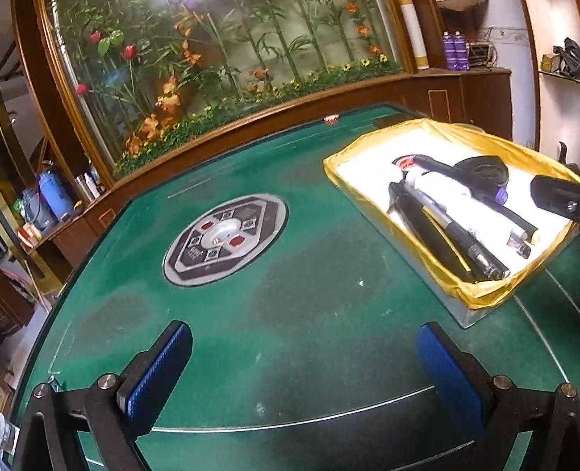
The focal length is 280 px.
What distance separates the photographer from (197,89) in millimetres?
1222

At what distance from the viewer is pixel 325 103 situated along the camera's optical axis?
1.236 m

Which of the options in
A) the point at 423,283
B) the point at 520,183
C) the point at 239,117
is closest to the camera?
the point at 423,283

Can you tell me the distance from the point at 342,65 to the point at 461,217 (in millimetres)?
1357

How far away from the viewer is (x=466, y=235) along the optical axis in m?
0.184

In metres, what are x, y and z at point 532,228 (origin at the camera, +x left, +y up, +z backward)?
(-0.211, 0.008, -0.170)

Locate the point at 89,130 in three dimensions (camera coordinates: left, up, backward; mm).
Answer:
(1187, 626, -1212)

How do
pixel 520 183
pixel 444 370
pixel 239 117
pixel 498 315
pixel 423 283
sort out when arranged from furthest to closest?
pixel 239 117 > pixel 520 183 > pixel 423 283 > pixel 498 315 > pixel 444 370

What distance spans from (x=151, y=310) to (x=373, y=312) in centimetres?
25.2

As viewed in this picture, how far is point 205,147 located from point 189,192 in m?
0.821

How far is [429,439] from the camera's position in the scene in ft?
0.355

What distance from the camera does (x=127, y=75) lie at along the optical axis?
1.110m

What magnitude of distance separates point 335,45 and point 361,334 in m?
1.469

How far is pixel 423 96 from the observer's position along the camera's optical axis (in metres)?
1.200

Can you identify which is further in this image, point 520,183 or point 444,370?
point 520,183

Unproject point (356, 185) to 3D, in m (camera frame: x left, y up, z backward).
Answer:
(-0.086, 0.065, -0.343)

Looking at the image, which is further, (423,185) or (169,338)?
(423,185)

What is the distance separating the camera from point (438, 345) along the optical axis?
0.271 feet

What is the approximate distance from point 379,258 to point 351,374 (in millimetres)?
113

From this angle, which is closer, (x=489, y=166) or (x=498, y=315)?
(x=498, y=315)

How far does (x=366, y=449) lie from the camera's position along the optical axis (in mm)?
118

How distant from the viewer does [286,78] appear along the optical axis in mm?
1256

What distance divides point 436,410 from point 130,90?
1.685 m
